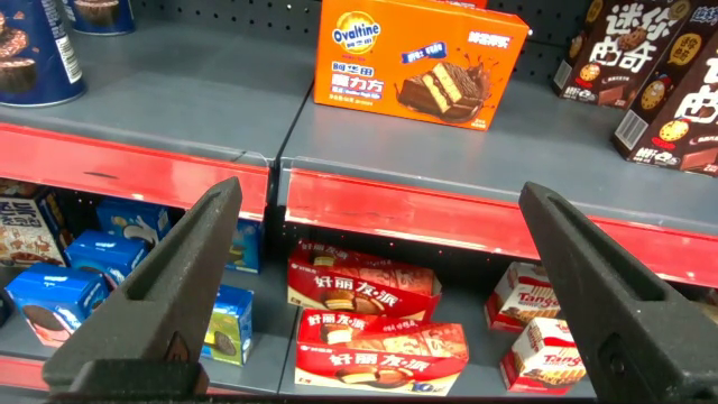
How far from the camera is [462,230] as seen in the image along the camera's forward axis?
0.298 meters

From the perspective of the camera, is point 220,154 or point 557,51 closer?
point 220,154

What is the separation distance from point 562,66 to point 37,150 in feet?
1.902

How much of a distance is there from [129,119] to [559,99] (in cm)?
49.3

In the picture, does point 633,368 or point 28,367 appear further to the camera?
point 28,367

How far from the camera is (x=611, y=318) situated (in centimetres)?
8.0

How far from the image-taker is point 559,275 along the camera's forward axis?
101 millimetres

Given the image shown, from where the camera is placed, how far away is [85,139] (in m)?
0.273

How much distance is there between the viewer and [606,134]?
42.2 centimetres

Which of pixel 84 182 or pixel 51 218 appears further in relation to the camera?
pixel 51 218

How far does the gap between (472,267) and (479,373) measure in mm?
215

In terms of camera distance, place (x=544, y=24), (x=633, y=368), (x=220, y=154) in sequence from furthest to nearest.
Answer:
1. (x=544, y=24)
2. (x=220, y=154)
3. (x=633, y=368)

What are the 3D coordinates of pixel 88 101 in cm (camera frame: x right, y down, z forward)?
(-22.6, -8.1, 31.0)

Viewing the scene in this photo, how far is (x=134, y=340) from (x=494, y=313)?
0.698 meters

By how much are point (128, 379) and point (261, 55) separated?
45.4 cm

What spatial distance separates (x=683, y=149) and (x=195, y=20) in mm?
582

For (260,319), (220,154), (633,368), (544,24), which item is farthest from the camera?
(260,319)

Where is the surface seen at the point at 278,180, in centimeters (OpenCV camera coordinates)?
(-6.1, -1.4, 28.4)

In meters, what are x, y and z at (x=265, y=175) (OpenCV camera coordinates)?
(-0.069, -0.017, 0.277)

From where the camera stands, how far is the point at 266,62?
0.442 meters

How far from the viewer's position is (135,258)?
54.4 cm

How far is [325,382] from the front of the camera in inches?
21.37

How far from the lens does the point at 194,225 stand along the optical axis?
100 millimetres
